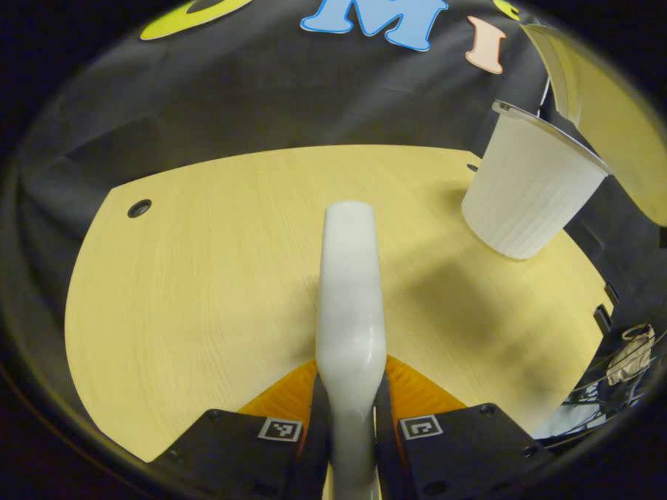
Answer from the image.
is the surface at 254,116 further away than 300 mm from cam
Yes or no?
yes
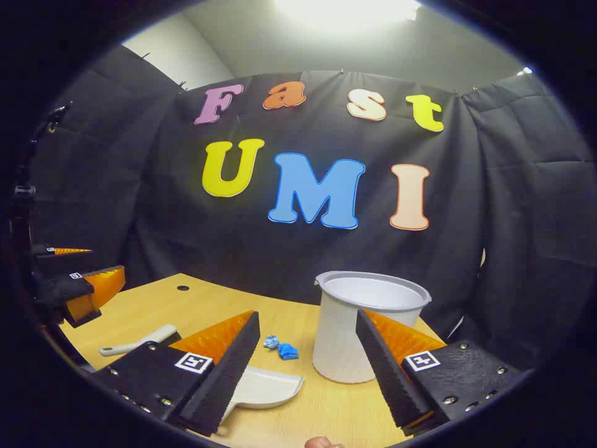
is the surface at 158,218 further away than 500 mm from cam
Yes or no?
yes
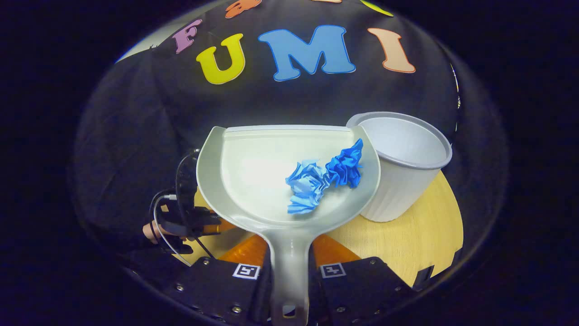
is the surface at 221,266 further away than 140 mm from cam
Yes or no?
no
